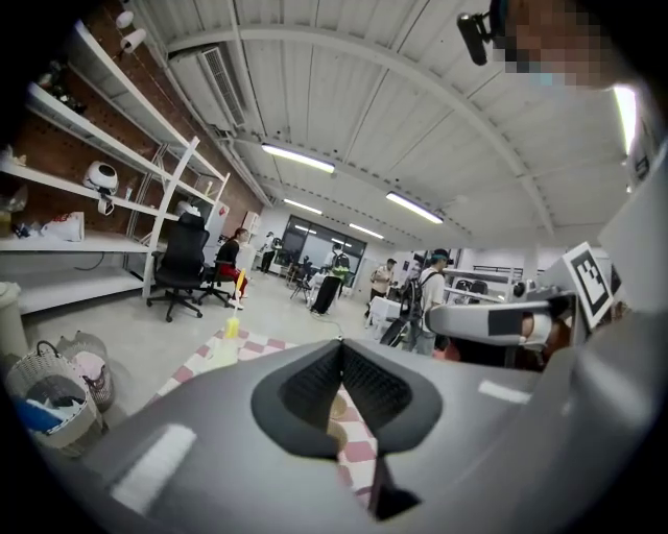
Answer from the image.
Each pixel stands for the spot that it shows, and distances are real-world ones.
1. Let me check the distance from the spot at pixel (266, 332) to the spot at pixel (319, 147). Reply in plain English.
That's roughly 2.91 m.
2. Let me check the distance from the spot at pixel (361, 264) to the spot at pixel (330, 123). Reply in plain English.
That's roughly 4.15 m.
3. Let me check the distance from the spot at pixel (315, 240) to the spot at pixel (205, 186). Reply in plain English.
That's roughly 3.44 m.
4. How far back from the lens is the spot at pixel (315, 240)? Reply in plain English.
About 5.07 m.
